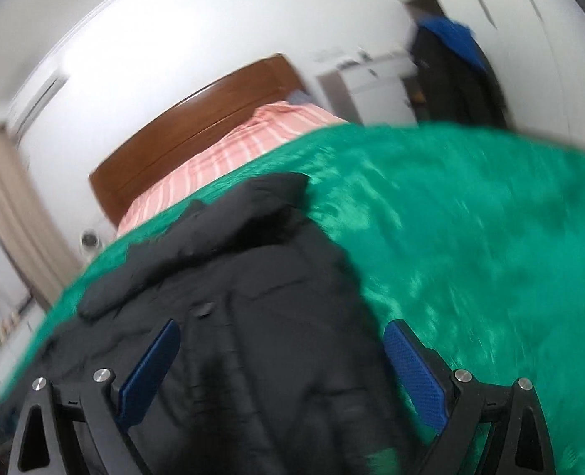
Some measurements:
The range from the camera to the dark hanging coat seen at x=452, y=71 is 92.2 centimetres.
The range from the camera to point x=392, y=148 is 33.1 centimetres.
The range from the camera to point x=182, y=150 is 151.9 centimetres.
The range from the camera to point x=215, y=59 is 139.3 centimetres.
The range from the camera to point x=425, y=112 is 128.0 centimetres.
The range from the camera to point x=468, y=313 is 10.7 centimetres.
